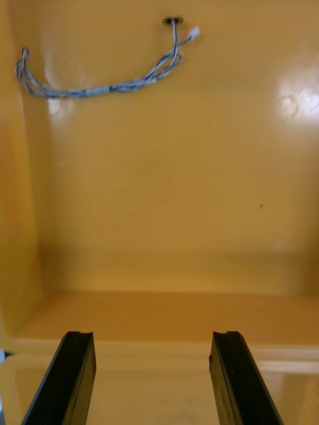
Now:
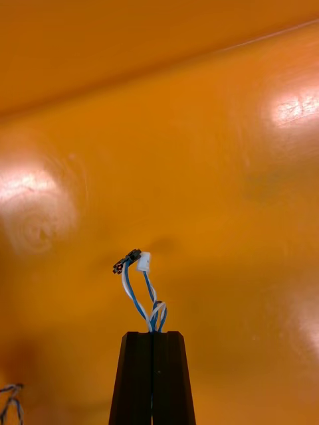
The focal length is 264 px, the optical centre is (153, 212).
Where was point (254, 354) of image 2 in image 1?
[175, 186]
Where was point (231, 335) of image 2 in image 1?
[166, 170]
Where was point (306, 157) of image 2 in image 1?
[238, 76]
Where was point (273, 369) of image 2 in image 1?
[183, 199]
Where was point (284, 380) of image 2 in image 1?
[187, 208]
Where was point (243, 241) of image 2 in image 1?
[189, 114]
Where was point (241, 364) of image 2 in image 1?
[166, 190]
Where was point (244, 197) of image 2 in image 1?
[197, 88]
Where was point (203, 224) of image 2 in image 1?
[169, 96]
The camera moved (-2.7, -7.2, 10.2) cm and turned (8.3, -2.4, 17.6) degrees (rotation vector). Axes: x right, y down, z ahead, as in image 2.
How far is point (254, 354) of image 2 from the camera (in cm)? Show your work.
In image 1: (175, 186)
Lens distortion: small
With the camera's turn undone = (175, 186) rotated by (-8.3, 2.4, -17.6) degrees = (183, 217)
Shift in y = 217 - 354 = -137 px
Pixels from centre = 217 - 212 = 5 px
Depth = (focal length · move down - pixels from centre · move ahead) / shift = (264 · (-7.2) - 5 · 10.2) / (-137) = (-1900.8 - 51) / (-137) = -1951.8 / (-137) = 14.2 cm
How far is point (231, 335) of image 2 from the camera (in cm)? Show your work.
In image 1: (166, 170)
Lens distortion: small
With the camera's turn undone = (166, 170) rotated by (-8.3, 2.4, -17.6) degrees = (169, 204)
Shift in y = 204 - 335 = -131 px
Pixels from centre = 204 - 212 = -8 px
Depth = (focal length · move down - pixels from centre · move ahead) / shift = (264 · (-7.2) - (-8) · 10.2) / (-131) = (-1900.8 - (-81.6)) / (-131) = -1819.2 / (-131) = 13.9 cm
